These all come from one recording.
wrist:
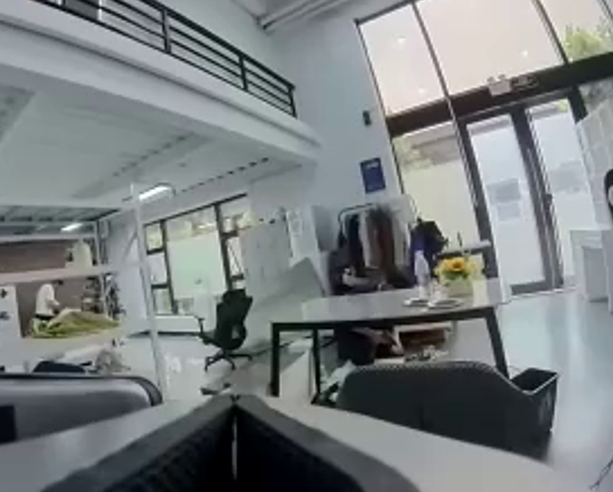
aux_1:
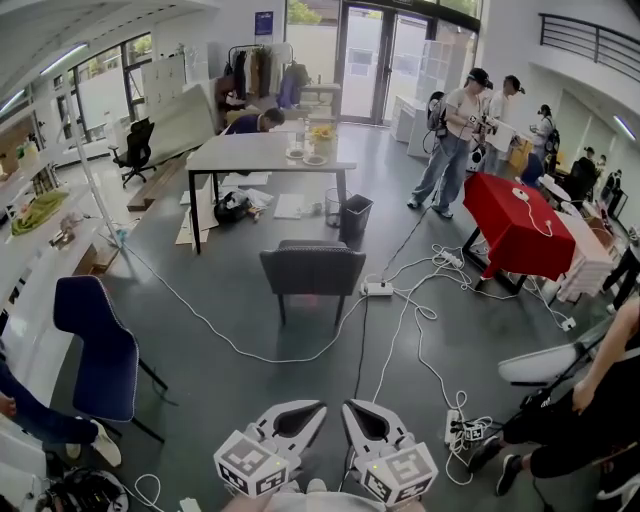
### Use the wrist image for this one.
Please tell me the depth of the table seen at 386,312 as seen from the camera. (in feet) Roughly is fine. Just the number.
5

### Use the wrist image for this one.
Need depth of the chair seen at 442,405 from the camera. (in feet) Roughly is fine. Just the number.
2

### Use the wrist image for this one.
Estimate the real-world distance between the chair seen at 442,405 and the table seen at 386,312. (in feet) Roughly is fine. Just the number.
3

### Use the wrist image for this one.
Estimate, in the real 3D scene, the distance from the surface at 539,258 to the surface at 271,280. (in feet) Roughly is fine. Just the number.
12

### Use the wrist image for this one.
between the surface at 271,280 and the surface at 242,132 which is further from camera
surface at 271,280

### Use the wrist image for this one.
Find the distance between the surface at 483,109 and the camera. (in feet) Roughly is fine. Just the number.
14

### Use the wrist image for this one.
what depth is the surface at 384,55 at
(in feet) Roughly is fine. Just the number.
16

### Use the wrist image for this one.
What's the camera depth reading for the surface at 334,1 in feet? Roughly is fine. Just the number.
15

